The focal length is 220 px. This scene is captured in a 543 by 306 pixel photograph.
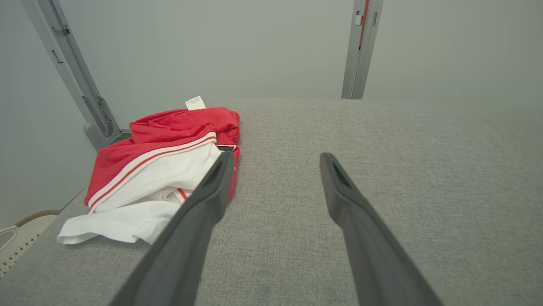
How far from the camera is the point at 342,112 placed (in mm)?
368

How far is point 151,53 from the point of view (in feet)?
2.373

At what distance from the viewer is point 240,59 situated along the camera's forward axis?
69.7 centimetres

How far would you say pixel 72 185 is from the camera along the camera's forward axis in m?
0.597

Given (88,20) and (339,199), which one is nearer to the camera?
(339,199)

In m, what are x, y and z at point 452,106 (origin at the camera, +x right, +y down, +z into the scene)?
(0.336, -0.086, 0.387)

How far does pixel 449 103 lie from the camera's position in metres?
0.399

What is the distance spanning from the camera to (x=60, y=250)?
198 millimetres

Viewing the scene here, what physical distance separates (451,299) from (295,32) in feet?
2.207

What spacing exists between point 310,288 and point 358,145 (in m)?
0.188

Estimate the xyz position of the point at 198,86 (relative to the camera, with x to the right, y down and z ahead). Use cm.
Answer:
(-26.6, -24.7, 77.5)

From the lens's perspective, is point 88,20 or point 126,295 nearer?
point 126,295

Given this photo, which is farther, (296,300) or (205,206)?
(296,300)

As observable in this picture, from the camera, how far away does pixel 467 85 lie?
64.8cm

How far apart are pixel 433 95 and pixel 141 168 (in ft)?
2.733

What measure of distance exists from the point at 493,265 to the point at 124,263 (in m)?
0.306

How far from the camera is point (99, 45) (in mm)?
730

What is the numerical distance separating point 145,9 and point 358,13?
647mm

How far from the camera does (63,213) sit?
23.9 cm

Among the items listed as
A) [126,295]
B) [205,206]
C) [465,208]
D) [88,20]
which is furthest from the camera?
[88,20]

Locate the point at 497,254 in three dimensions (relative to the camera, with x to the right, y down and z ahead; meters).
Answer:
(0.186, 0.084, 0.168)

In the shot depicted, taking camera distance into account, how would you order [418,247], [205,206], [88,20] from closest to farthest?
[205,206] < [418,247] < [88,20]

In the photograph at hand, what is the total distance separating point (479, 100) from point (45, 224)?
4.237 ft
